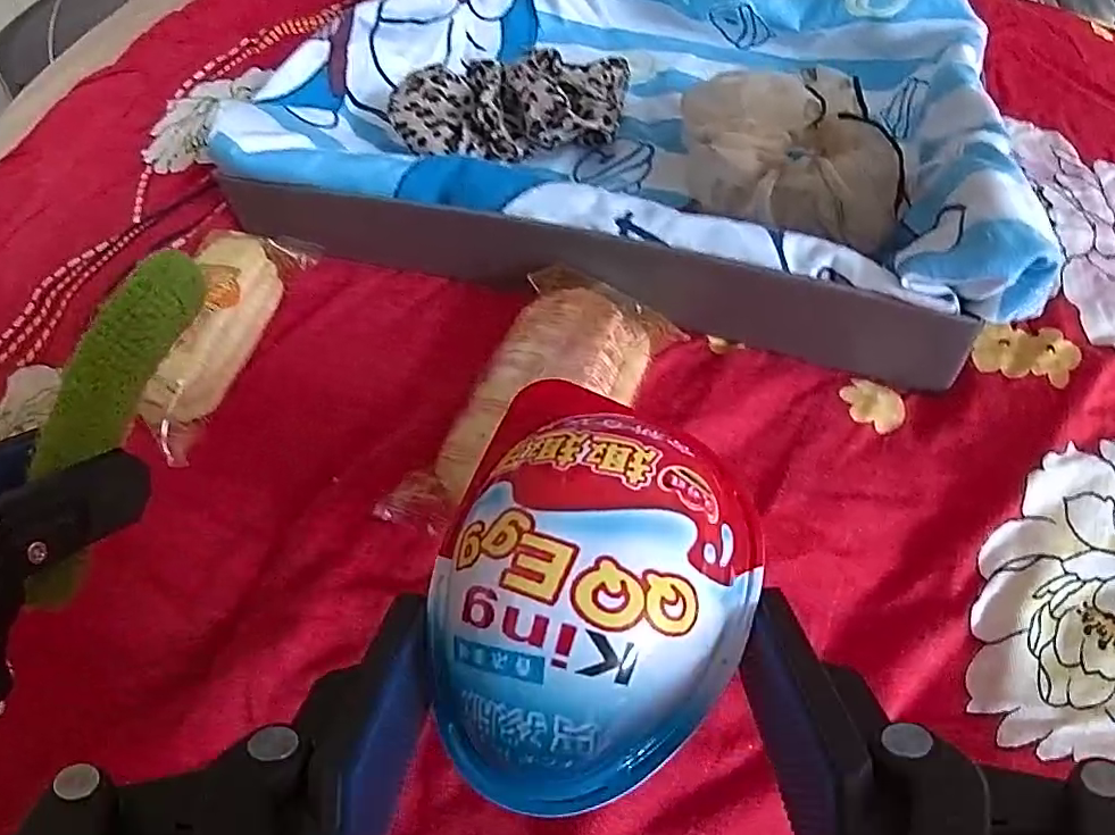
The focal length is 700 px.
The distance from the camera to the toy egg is 9.0 cm.
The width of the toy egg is 4.7 cm.
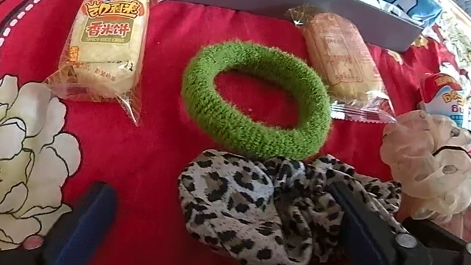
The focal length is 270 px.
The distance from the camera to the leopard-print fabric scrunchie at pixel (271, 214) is 9.6 cm.
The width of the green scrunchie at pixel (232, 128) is 7.6 cm.
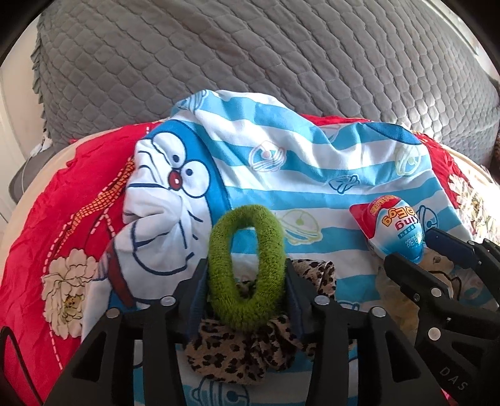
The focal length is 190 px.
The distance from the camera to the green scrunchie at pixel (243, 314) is 9.1 cm.
